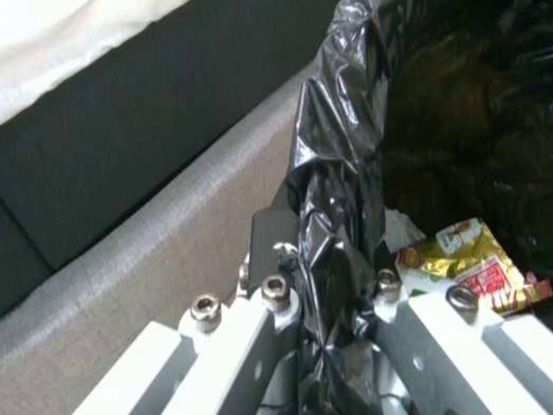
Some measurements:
What's the z-distance of pixel (329,1) from the camera, in cm? A rough figure will do. Leave out the unit.
47

I need the actual distance from pixel (329,1) to pixel (55,370), not the on-screen one. (Unit: cm) A rough figure will do. Leave out the unit.
48

Which is farther out, pixel (214,13) or pixel (17,8)?
pixel (214,13)

What's the camera's distance to pixel (10,408), in cm? A rough figure will do. Leave out the unit.
35

Depth estimate for pixel (128,55), please. (Unit: cm) A rough figure will do. Leave out the unit.
32

